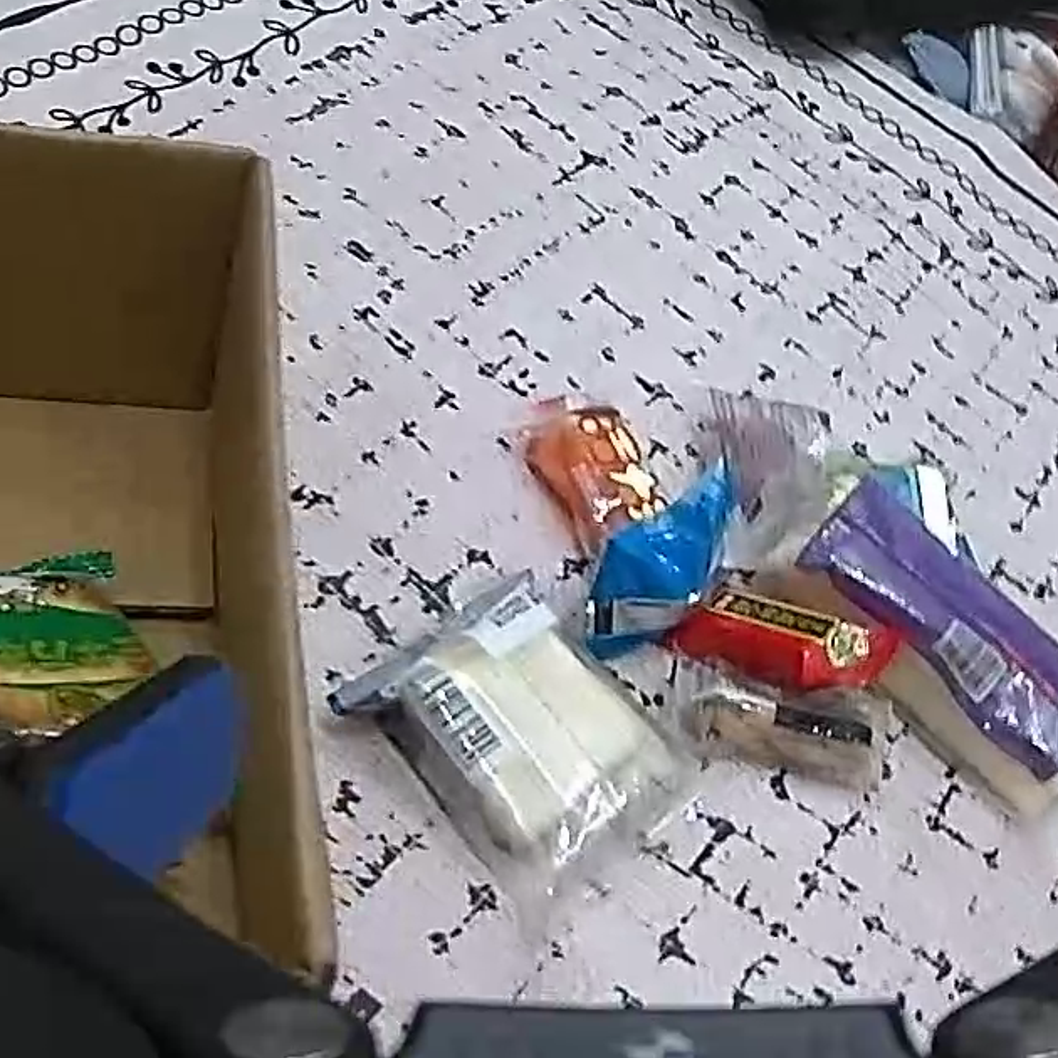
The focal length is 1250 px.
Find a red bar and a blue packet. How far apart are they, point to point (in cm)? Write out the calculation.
Red bar: pixel (780, 633), depth: about 32.5 cm
Blue packet: pixel (657, 570), depth: about 31.5 cm
Gap in the image plane: about 3.8 cm
Depth gap = 32.5 - 31.5 = 1.0 cm
Total distance = sqrt(gap in the image plane^2 + depth gap^2) = sqrt(3.8^2 + 1.0^2) = 3.9 cm
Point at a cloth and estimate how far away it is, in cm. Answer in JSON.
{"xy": [835, 188], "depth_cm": 51.8}
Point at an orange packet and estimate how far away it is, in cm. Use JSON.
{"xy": [593, 452], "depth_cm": 35.4}
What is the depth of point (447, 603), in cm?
32.3
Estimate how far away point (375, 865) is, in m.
0.265
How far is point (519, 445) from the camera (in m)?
0.372
